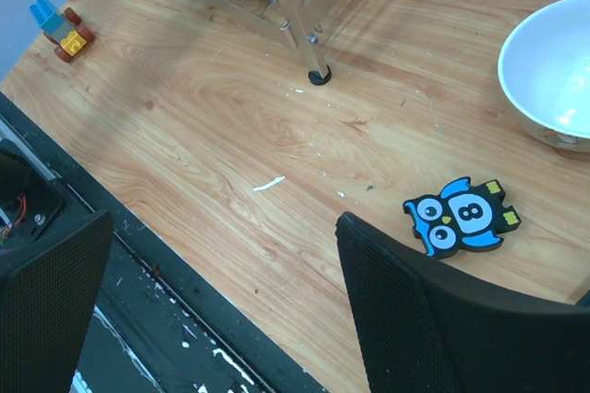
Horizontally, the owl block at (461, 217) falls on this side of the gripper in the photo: right
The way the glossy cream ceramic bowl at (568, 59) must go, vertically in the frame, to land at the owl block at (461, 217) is down.
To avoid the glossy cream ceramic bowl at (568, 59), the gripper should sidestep left.
